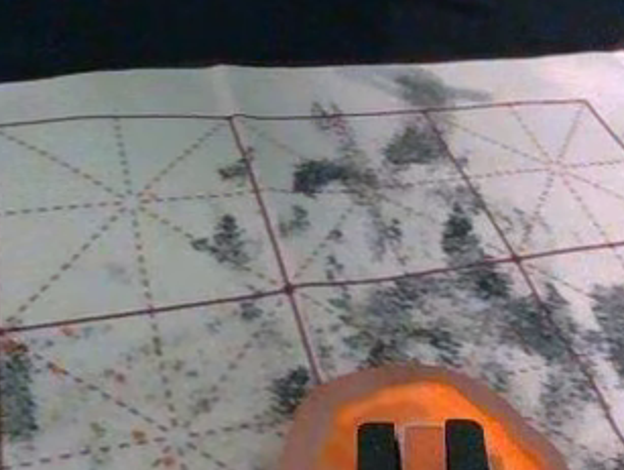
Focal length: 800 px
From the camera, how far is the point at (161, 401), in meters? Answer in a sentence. The camera sees the point at (161, 401) at a depth of 0.260 meters.
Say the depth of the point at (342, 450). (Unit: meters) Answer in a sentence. The distance between the lens and the point at (342, 450) is 0.241 meters.
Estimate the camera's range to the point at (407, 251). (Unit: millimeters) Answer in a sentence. The range from the camera to the point at (407, 251) is 322 millimeters.
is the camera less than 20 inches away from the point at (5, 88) yes
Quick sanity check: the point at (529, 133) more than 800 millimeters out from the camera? no
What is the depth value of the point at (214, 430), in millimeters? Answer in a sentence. The point at (214, 430) sits 256 millimeters from the camera.
